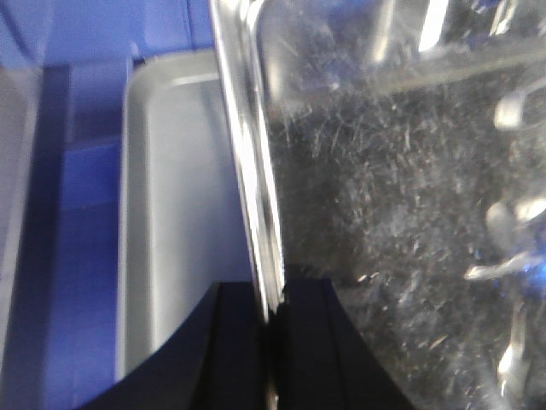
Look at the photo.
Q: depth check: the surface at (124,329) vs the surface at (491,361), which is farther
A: The surface at (124,329)
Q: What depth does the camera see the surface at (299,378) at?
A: About 6.9cm
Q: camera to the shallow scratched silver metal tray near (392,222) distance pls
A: About 17.9cm
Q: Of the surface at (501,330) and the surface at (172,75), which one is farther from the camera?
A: The surface at (172,75)
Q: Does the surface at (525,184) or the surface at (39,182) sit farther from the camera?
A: The surface at (39,182)
